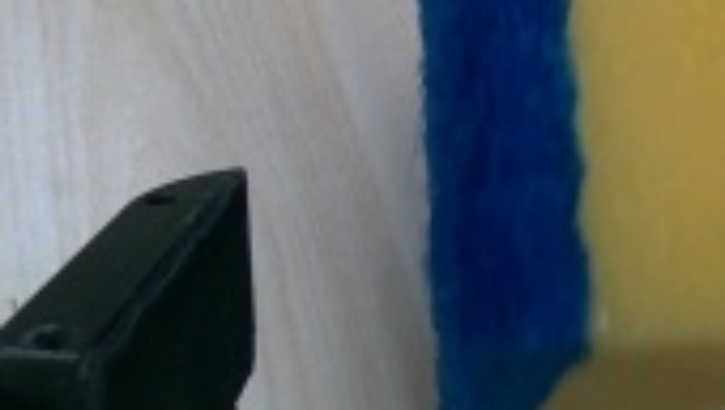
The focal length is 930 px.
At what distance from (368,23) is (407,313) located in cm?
5.8

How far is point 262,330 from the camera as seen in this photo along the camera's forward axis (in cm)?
16.8

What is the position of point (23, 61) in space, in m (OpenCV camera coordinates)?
(-0.065, -0.028, 0.188)

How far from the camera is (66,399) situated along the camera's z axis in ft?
0.227

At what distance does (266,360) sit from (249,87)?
5.2 cm

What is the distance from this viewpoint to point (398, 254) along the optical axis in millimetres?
169

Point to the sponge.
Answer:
[684,32]

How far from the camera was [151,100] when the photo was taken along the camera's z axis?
0.183 m

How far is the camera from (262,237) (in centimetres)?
17.3

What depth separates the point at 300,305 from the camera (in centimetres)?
16.8

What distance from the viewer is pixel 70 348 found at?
70 millimetres

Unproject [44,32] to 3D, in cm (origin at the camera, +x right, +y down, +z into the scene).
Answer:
(-6.2, -3.4, 19.0)

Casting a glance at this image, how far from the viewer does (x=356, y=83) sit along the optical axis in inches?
7.06
